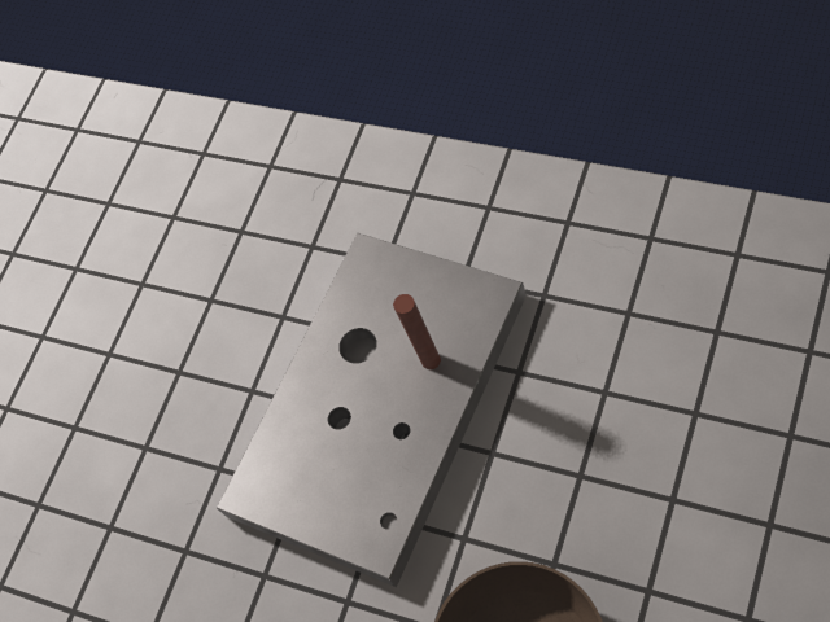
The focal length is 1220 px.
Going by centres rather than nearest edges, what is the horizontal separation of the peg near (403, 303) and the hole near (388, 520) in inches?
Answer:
3.3 in
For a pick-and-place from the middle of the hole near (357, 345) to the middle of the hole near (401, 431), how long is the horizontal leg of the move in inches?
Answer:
2.1 in
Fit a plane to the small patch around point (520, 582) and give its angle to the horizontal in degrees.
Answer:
65 degrees
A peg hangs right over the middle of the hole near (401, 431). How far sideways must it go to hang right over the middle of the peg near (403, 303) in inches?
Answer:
1.5 in
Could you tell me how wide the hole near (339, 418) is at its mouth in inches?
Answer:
0.5 in
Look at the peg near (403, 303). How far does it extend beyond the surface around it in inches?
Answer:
2.5 in
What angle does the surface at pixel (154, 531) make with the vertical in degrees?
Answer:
90 degrees
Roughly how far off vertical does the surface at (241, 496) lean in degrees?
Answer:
90 degrees
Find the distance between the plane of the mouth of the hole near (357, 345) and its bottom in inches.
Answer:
0.5 in
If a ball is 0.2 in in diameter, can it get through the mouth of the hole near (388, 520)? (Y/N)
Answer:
Y
